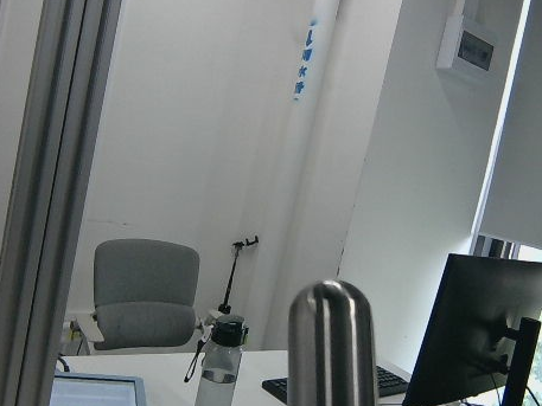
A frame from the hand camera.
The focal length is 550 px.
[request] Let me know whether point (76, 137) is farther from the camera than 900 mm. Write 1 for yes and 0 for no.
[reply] 0
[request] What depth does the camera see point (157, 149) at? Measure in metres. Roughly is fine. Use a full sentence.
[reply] The depth of point (157, 149) is 2.72 m.
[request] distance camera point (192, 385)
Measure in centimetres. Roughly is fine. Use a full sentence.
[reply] The range from the camera to point (192, 385) is 126 cm.
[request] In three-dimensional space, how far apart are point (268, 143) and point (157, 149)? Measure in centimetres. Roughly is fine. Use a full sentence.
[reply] Measured in 3D, the distance from point (268, 143) to point (157, 149) is 60 cm.
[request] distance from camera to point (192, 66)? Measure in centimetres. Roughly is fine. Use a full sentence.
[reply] Point (192, 66) lies at roughly 275 cm from the camera.
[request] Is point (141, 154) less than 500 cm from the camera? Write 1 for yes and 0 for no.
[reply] 1
